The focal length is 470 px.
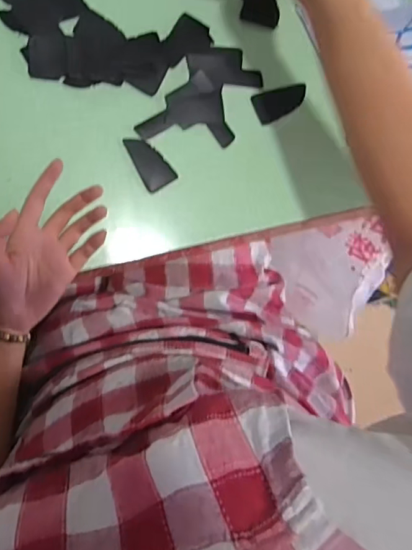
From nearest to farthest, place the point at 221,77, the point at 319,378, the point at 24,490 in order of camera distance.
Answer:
the point at 24,490 < the point at 221,77 < the point at 319,378

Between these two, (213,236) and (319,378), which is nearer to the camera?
(213,236)

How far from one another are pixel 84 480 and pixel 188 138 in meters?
0.345

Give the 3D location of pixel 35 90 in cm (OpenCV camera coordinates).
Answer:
(-18.3, -19.8, 46.0)

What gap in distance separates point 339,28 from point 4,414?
1.424 ft

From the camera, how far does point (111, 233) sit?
48.9 cm

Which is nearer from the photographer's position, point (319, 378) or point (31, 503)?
point (31, 503)

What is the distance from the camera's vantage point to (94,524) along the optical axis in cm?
26.7

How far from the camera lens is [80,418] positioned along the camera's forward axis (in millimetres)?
387

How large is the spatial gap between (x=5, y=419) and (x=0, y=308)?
100 millimetres

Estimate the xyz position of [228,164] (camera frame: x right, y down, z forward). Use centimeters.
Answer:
(2.2, -12.3, 52.0)

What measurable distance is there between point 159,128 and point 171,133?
0.014 metres

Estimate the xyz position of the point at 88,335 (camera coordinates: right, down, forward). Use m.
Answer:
(-0.131, 0.061, 0.521)

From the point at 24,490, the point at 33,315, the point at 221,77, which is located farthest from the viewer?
the point at 221,77

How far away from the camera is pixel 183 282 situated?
54.9 centimetres

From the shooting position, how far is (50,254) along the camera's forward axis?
1.480 feet

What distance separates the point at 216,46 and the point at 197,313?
0.979ft

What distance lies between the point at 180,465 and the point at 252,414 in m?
0.045

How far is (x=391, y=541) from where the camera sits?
23.1 cm

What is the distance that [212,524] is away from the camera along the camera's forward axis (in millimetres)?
249

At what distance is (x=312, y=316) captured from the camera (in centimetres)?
109.5

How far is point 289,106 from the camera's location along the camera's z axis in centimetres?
53.9

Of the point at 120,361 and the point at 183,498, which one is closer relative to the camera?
the point at 183,498
